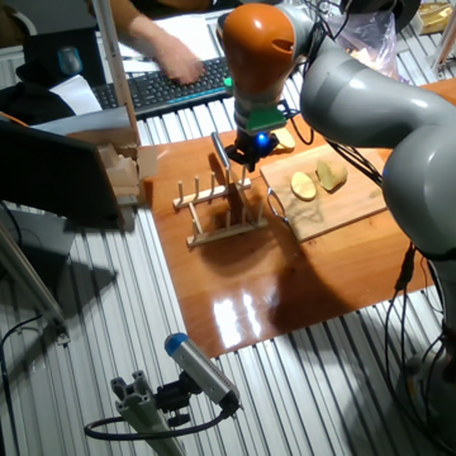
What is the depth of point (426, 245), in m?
0.870
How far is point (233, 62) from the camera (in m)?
1.011
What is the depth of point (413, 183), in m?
0.807
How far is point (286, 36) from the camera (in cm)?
98.2
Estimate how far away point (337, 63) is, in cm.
91.3
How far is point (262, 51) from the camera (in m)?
0.964
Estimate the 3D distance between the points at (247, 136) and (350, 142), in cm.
33.0
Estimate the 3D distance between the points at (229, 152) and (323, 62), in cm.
39.0
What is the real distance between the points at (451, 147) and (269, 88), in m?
0.385
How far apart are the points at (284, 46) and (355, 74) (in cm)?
15.6
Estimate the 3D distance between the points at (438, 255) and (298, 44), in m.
0.445
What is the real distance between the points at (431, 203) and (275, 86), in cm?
40.6
